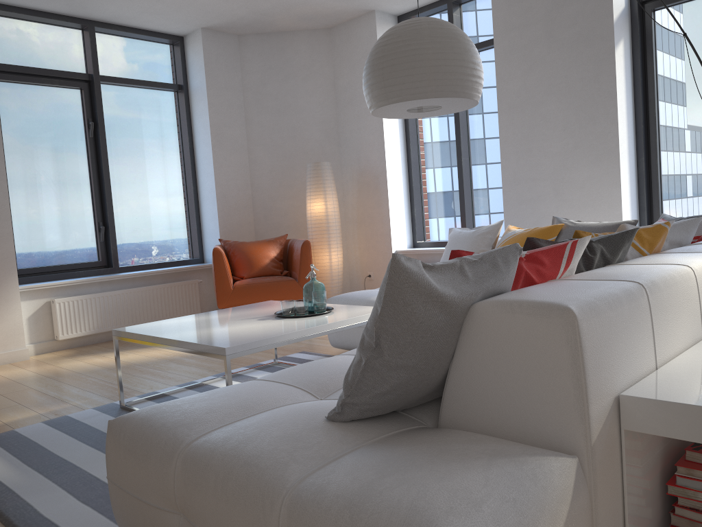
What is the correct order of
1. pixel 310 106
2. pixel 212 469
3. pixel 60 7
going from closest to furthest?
pixel 212 469
pixel 60 7
pixel 310 106

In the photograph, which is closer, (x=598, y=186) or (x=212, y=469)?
(x=212, y=469)

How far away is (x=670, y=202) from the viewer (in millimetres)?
4758

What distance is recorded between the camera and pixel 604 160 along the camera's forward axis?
4.62 metres

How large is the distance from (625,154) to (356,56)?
293 centimetres

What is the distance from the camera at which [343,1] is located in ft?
18.8

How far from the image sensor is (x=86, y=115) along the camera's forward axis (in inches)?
227

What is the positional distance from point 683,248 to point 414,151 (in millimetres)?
4193

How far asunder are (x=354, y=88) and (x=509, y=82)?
1816mm

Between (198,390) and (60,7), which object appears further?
(60,7)

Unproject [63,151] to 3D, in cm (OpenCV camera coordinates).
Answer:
(-268, -104, 566)

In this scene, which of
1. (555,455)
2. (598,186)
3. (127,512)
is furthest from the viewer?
(598,186)

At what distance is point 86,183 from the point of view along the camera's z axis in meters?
5.81

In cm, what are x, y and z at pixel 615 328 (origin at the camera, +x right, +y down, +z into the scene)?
(60, 15, 139)

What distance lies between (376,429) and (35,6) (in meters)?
5.43

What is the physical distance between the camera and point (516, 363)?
1.38 m

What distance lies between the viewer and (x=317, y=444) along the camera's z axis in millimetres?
1389

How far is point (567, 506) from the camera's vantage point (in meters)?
1.20

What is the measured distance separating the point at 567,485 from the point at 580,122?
405 centimetres

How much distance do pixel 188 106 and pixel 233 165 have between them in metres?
0.79

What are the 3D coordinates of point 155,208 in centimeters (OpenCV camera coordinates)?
(-203, -57, 631)

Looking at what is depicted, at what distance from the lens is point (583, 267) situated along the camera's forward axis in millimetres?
2033
